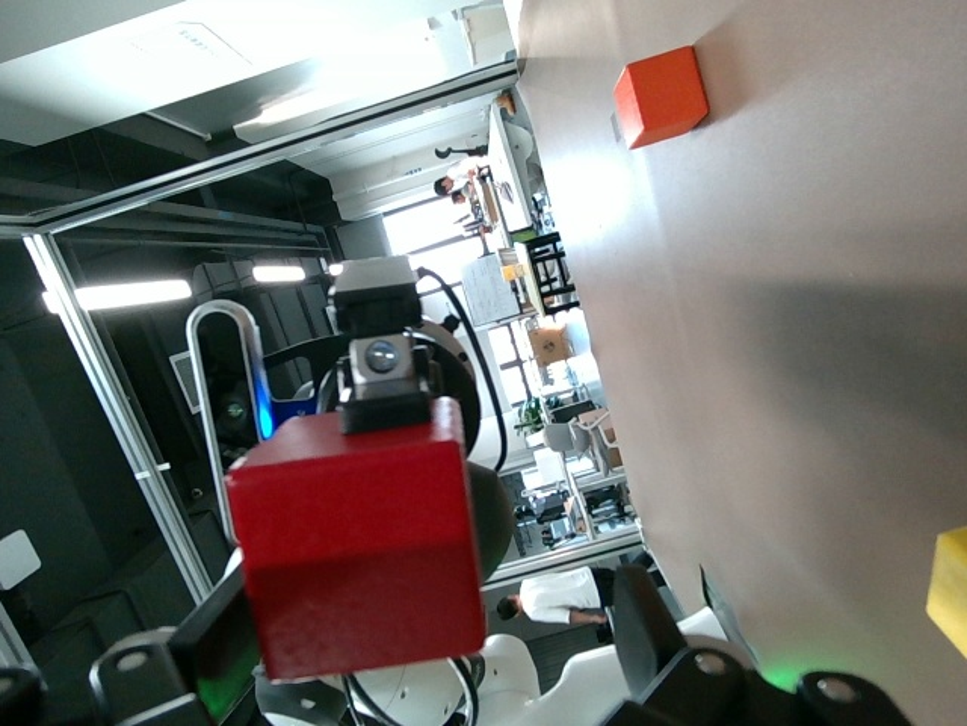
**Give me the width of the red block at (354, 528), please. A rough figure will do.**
My estimate is 5 centimetres.

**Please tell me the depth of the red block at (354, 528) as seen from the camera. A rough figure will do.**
The red block at (354, 528) sits about 13 centimetres away.

